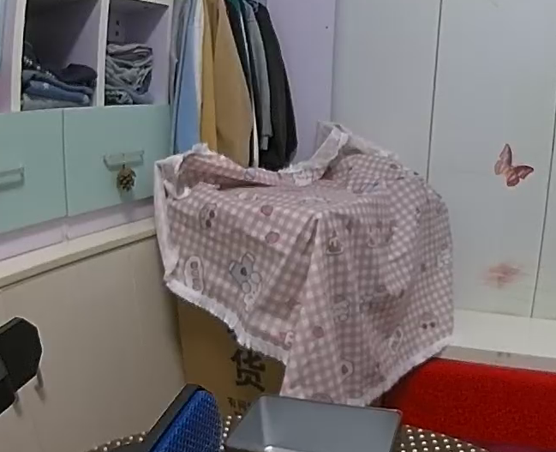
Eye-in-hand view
the surface at column 242, row 147 or the surface at column 275, row 226 farther away	the surface at column 242, row 147
sensor-to-surface at column 166, row 117 distance	1.43 metres
camera depth of the surface at column 295, row 149	1.82 metres
